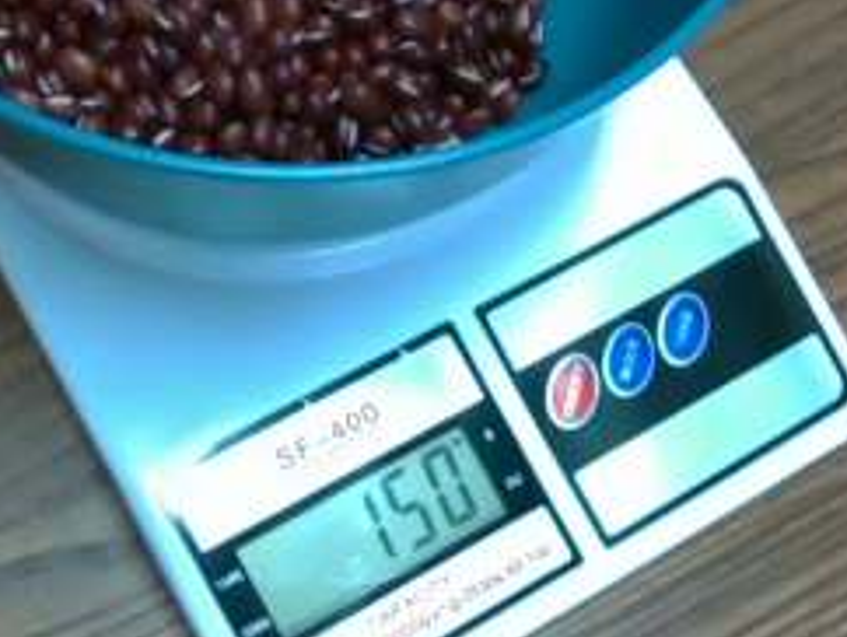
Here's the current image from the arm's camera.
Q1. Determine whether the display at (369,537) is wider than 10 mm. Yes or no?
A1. yes

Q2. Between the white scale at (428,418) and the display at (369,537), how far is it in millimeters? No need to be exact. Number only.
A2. 27

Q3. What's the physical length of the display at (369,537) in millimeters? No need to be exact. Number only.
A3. 51

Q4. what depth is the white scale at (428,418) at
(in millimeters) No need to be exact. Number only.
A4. 227

